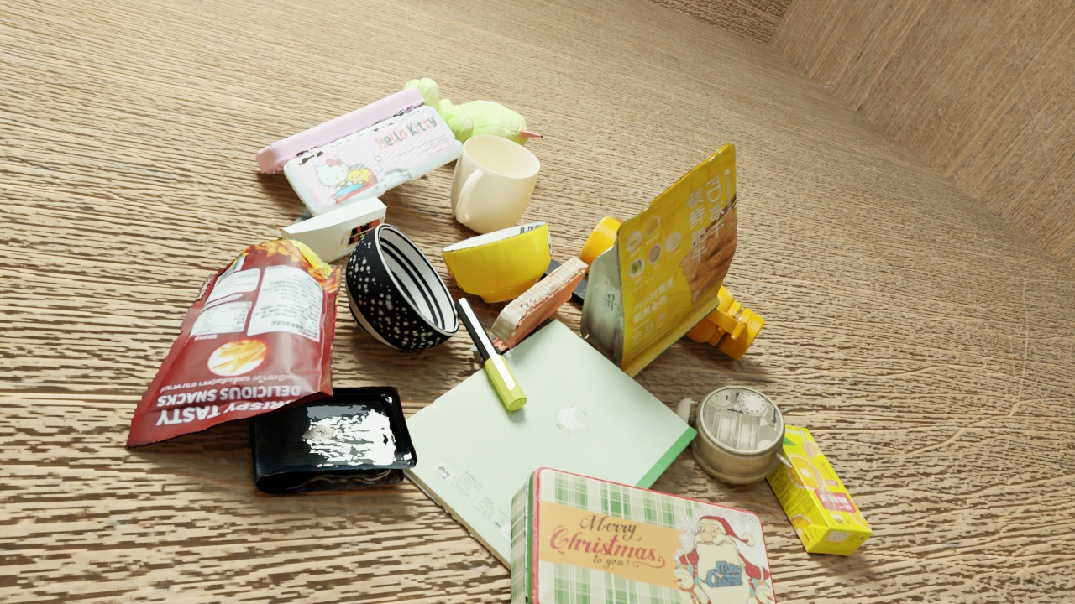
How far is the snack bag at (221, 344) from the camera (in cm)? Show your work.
Endpoints: (128, 446), (338, 267)
Actual size ~ 21.4 cm
Size in pixels = sqrt((338 - 128)**2 + (446 - 267)**2) = 276 px
Focal length ~ 770 px
Distance from the camera = focal length * actual size / size in pixels = 770 * 21.4 / 276 = 59.7 cm
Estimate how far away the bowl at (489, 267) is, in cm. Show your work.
Endpoints: (448, 271), (550, 244)
Actual size ~ 11.2 cm
Size in pixels = sqrt((550 - 448)**2 + (271 - 244)**2) = 106 px
Distance from the camera = focal length * actual size / size in pixels = 770 * 11.2 / 106 = 81.4 cm
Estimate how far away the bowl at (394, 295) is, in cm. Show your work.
Endpoints: (361, 238), (440, 344)
Actual size ~ 12.0 cm
Size in pixels = sqrt((440 - 361)**2 + (344 - 238)**2) = 132 px
Distance from the camera = focal length * actual size / size in pixels = 770 * 12.0 / 132 = 70.0 cm
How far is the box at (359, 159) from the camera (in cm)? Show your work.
Endpoints: (266, 173), (431, 107)
Actual size ~ 19.8 cm
Size in pixels = sqrt((431 - 266)**2 + (173 - 107)**2) = 178 px
Distance from the camera = focal length * actual size / size in pixels = 770 * 19.8 / 178 = 85.7 cm
